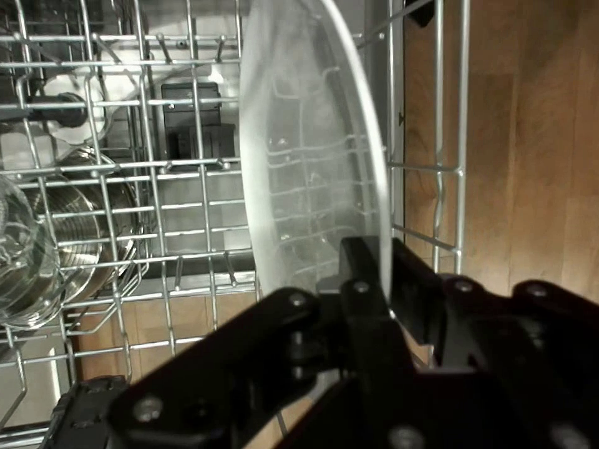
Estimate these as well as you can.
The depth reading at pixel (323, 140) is 231 mm.
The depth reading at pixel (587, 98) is 1141 mm.
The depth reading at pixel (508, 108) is 1108 mm.
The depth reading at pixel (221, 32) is 425 mm.
